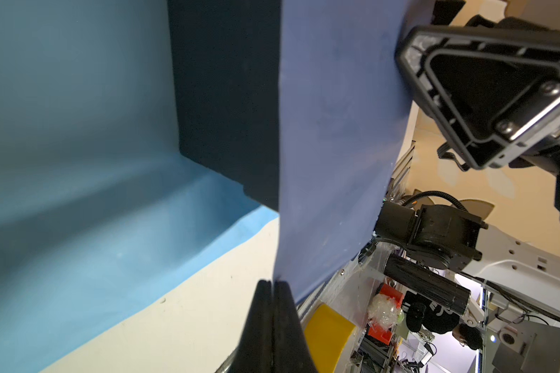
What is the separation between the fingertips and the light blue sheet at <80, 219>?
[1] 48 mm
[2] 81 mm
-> 2
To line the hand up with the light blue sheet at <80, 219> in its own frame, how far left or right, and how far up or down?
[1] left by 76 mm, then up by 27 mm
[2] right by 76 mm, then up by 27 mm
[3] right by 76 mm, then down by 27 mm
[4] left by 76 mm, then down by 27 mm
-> 1
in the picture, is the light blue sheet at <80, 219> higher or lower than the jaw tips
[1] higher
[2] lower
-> 1
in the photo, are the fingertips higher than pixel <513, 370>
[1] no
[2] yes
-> 2
